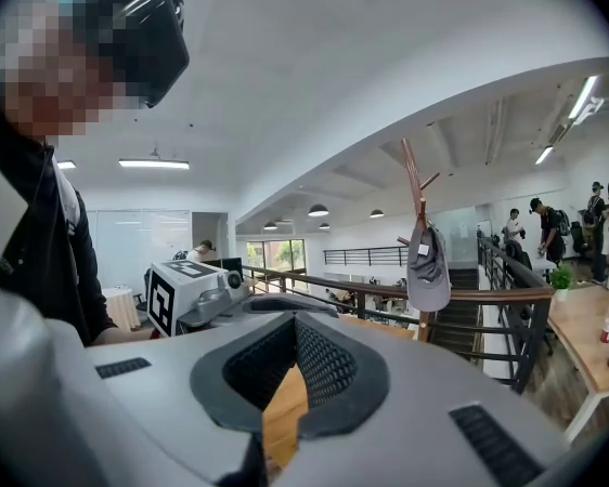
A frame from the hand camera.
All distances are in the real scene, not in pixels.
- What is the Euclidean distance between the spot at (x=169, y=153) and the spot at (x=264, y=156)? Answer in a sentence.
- It comes to 8.0 feet.
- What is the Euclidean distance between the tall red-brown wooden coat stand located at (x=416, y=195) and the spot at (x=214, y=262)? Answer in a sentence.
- It comes to 9.0 feet.
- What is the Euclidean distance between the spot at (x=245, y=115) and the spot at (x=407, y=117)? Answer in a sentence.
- It comes to 9.1 feet.
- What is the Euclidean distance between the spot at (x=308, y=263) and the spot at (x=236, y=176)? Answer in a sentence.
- It comes to 18.9 feet.
